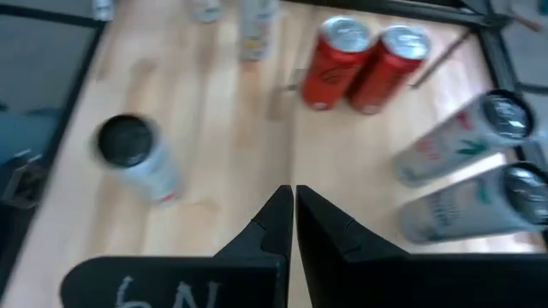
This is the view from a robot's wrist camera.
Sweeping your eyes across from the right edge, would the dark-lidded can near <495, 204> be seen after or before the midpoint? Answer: before
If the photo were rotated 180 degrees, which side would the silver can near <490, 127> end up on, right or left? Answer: left
